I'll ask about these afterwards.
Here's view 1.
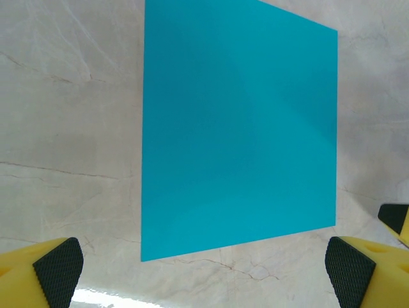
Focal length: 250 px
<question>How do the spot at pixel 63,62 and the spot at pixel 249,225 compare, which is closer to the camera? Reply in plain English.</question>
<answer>The spot at pixel 63,62.</answer>
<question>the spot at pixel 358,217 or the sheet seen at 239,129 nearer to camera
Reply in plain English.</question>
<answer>I'd say the sheet seen at 239,129.</answer>
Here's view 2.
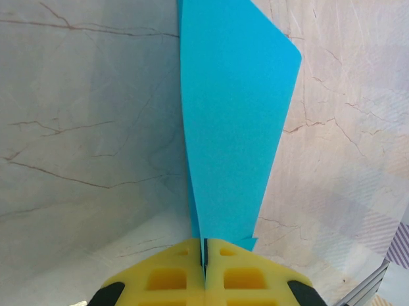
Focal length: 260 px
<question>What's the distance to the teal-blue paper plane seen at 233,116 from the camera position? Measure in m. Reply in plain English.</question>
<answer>The depth is 0.115 meters.</answer>
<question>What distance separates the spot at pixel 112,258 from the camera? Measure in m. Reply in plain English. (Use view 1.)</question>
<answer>Looks like 0.148 meters.</answer>
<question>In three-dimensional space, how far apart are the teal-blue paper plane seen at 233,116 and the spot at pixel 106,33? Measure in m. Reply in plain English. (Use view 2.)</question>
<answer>roughly 0.061 meters</answer>
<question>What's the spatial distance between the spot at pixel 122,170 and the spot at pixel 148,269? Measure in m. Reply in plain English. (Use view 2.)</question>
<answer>0.037 meters or so.</answer>
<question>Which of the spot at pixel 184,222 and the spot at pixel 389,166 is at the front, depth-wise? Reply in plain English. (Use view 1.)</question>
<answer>The spot at pixel 184,222, I think.</answer>
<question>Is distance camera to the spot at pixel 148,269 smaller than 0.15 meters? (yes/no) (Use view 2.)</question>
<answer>yes</answer>
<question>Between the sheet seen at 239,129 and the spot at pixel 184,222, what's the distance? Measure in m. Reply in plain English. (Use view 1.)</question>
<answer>roughly 0.079 meters</answer>
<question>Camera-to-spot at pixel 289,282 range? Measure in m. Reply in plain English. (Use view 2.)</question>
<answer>About 0.061 meters.</answer>
